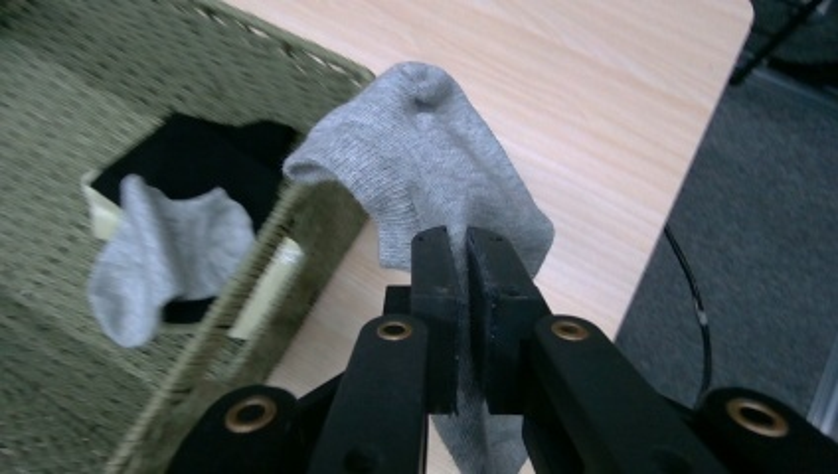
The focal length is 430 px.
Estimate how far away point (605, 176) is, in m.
0.324
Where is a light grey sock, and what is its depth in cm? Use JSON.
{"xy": [172, 253], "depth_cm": 24.9}
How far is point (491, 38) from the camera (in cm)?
36.0
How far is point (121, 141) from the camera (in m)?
0.340
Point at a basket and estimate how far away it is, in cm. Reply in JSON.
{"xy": [115, 64], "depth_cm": 35.7}
